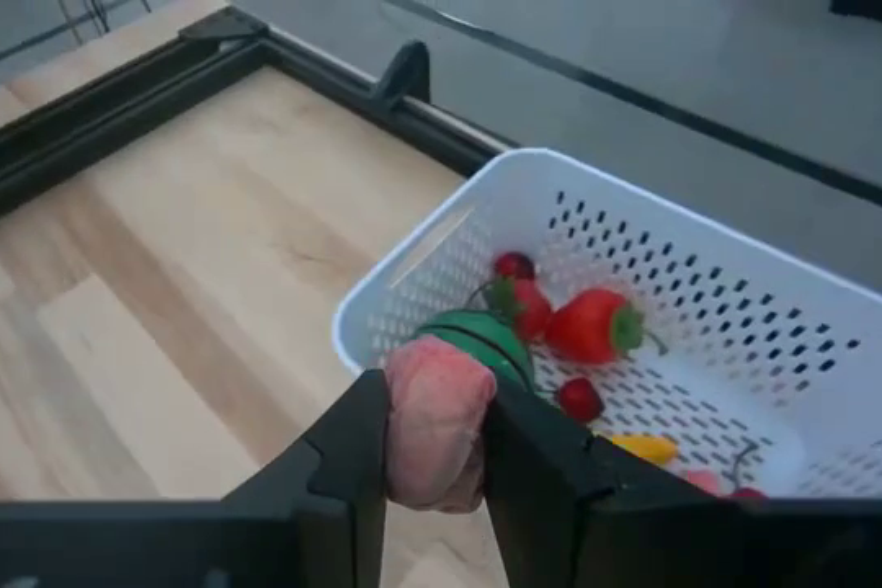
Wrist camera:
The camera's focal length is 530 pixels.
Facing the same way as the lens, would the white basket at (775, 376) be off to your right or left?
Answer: right
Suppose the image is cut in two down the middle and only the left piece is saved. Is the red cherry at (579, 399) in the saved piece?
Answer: no
